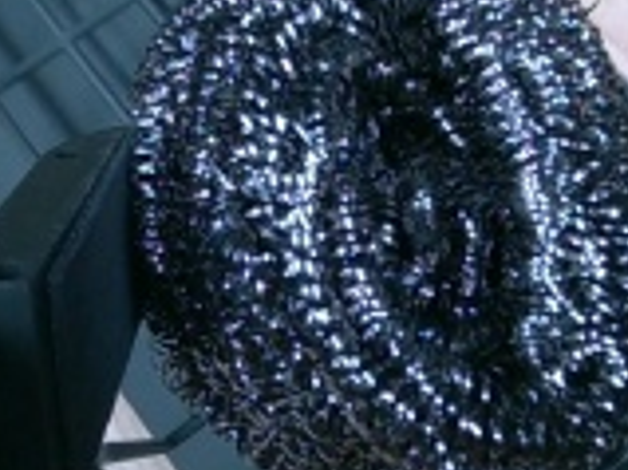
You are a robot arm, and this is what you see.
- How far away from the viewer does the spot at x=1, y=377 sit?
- 7.0 cm.
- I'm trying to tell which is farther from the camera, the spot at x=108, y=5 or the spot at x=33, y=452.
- It would be the spot at x=108, y=5.
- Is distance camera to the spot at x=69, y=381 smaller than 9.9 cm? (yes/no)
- yes
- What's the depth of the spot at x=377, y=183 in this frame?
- Its depth is about 8.1 cm.
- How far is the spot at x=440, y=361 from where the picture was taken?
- About 7.7 cm from the camera.
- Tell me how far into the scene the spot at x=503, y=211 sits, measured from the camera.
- 8.1 cm.
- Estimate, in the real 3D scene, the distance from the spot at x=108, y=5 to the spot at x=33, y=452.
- They're about 14.9 cm apart.
